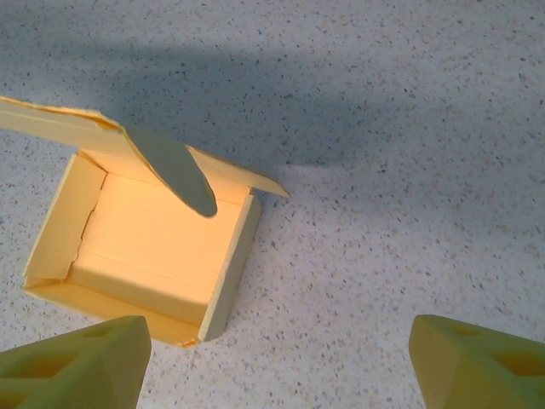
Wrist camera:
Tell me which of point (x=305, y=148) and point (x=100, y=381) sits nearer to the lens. Point (x=100, y=381).
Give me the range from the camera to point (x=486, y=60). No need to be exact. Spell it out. Eleven inches.
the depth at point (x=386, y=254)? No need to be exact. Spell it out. Ten inches.
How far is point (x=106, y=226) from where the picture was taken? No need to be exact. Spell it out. Eleven inches.
